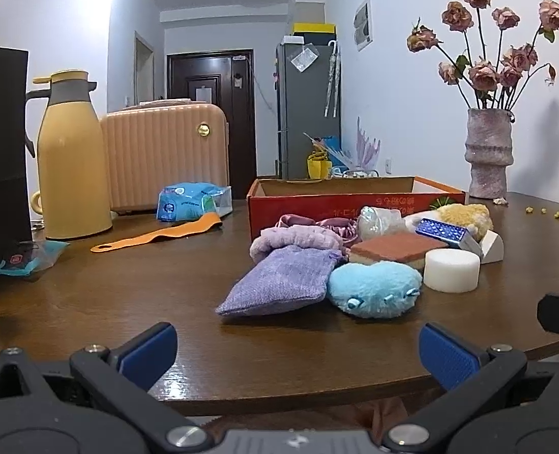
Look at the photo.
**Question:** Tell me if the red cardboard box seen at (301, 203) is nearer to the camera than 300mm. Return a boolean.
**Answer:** false

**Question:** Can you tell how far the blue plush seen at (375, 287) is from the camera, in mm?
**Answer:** approx. 307mm

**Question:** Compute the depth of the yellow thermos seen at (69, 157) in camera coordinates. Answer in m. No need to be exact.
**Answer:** approx. 0.61m

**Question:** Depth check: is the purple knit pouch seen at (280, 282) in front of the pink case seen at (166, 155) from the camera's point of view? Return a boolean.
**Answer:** true

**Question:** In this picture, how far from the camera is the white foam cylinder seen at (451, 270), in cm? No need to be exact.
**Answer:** approx. 35cm

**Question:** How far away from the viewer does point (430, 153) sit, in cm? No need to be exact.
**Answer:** approx. 169cm

